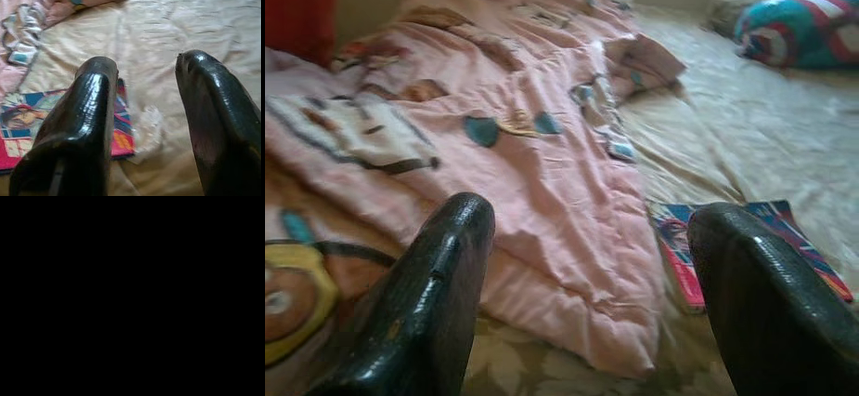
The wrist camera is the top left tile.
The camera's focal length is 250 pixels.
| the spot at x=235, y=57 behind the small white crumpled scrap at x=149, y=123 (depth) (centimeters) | 14.0 |
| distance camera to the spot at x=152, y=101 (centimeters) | 43.5 |
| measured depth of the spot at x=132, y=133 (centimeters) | 36.9 |
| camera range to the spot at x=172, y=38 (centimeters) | 59.3 |
